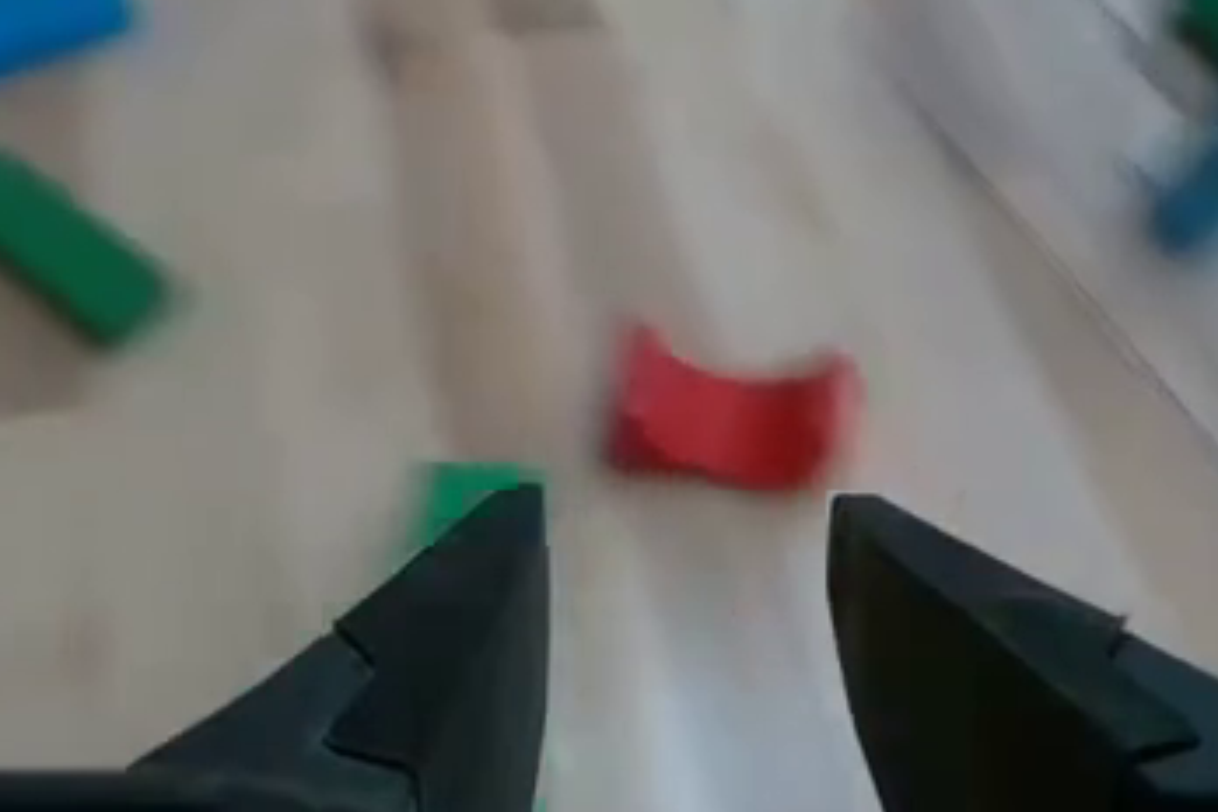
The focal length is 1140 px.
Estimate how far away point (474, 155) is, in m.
0.355
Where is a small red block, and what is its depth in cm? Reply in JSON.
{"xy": [750, 435], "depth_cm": 30.2}
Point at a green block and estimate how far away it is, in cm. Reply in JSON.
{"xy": [19, 215], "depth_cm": 31.2}
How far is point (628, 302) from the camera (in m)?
0.332
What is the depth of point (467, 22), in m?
0.384
